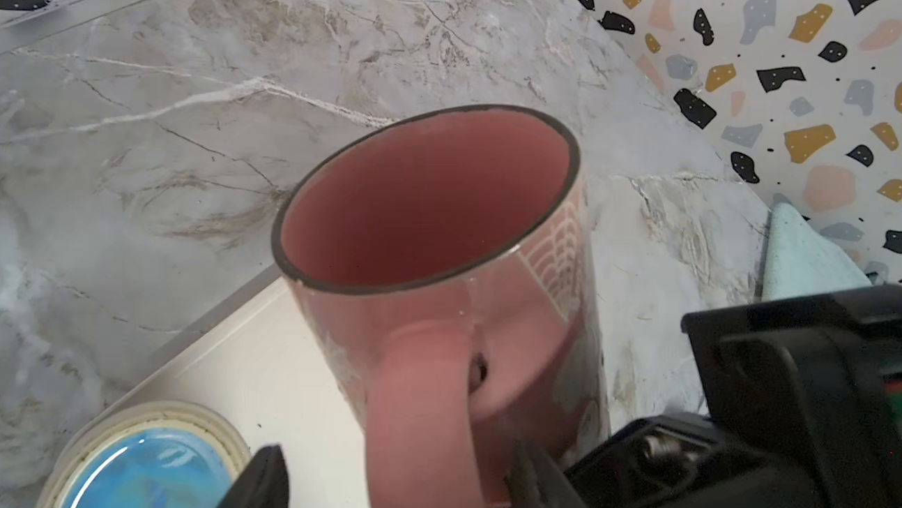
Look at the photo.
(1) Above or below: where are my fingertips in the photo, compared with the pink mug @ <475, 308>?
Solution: below
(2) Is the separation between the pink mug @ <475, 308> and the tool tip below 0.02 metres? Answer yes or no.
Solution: no
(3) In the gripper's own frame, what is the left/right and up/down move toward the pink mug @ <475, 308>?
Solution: right: 0.014 metres, up: 0.029 metres
